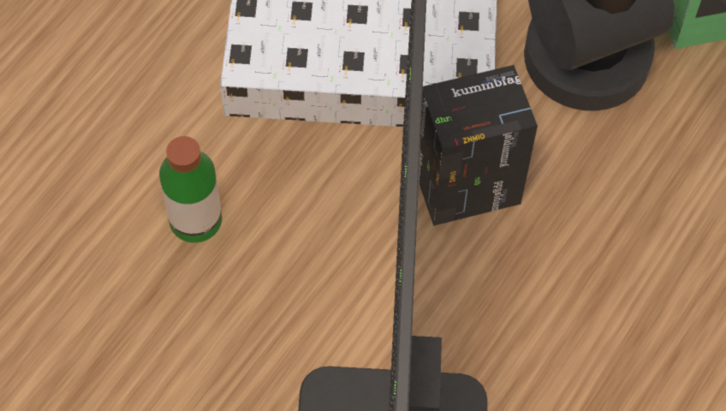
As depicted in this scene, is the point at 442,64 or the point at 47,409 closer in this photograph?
the point at 47,409

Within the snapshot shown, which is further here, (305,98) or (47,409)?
(305,98)

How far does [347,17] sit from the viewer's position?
1.552 m

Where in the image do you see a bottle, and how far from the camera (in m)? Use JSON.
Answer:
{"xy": [190, 191], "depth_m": 1.413}

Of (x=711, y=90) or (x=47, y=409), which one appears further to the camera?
(x=711, y=90)

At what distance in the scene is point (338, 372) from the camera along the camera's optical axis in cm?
142.6

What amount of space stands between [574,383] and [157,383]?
380mm

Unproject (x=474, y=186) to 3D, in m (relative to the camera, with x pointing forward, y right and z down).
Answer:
(1.458, 0.104, -0.018)

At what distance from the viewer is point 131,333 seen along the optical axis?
145.3cm

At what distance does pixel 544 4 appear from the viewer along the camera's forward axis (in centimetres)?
150.3

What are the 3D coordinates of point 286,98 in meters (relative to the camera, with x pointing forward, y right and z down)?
(1.525, -0.074, -0.104)

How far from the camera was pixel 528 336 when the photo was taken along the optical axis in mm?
1455

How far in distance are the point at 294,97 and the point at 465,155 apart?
0.209 meters

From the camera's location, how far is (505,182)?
1.470 meters

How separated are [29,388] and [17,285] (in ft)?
0.344

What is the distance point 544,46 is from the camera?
1545mm

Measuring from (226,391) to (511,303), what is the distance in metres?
0.278

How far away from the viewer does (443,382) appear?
4.668 feet
